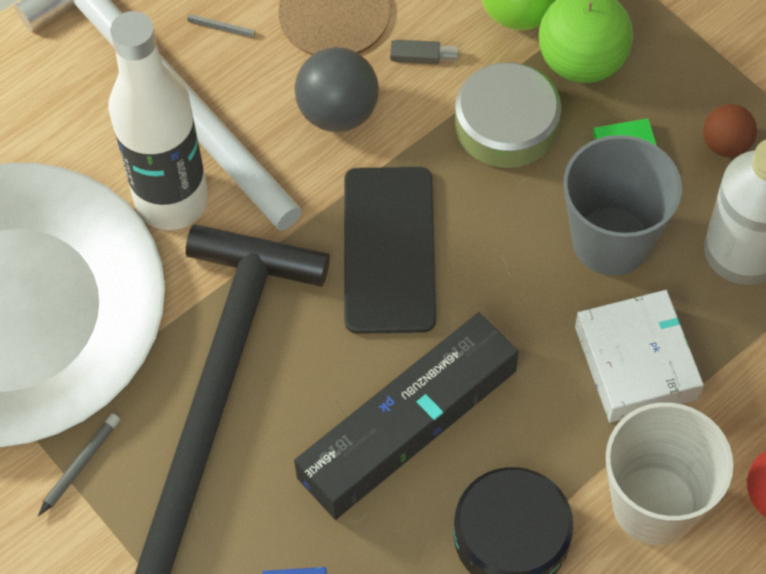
What's the distance to the can @ (512, 524) from the camera position? (in m) Return JSON.

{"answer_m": 1.28}

How far back from the lens is the spot at pixel (562, 500)? (in m) Return JSON.

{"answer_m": 1.29}

What depth does the camera see the ball @ (730, 130) at? (in m) Return JSON.

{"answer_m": 1.43}

For this image, is the box @ (638, 354) less than 3 m away from the camera? Return JSON.

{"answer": true}

3.1 m — is the spot at pixel (351, 303) closer than that to the camera? Return JSON.

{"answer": true}

How far does the spot at pixel (49, 29) lie from the point of view of this shot? (in m) Return JSON.

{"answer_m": 1.53}

